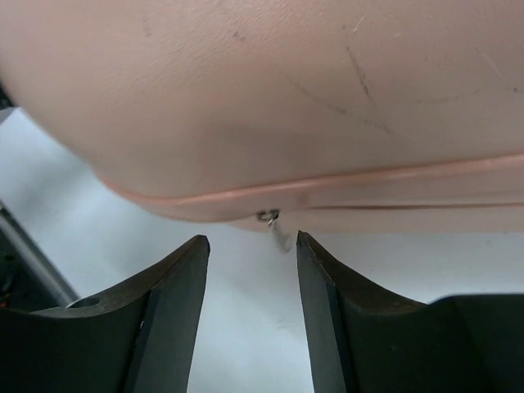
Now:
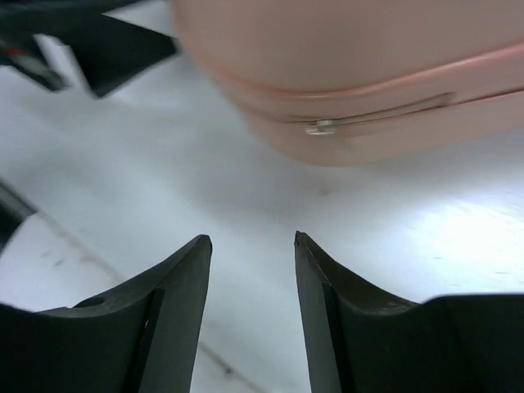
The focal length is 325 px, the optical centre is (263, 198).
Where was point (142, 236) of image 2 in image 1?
hidden
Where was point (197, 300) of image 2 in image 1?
on the gripper
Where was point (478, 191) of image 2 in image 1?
out of view
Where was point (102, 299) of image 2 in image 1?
on the gripper
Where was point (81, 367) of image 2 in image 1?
on the gripper
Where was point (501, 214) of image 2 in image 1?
out of view
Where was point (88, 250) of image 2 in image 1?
hidden
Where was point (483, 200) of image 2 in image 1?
out of view
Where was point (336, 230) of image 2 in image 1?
hidden
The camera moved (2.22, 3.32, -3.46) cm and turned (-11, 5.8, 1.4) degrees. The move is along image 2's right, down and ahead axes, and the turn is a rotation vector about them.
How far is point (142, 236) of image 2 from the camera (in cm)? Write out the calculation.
Match in image 1: hidden, so can't triangulate
Depth by eye ≈ 30.1 cm
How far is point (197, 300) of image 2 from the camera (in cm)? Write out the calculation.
Match in image 1: it moves with the camera, so can't triangulate
Depth by eye ≈ 12.1 cm
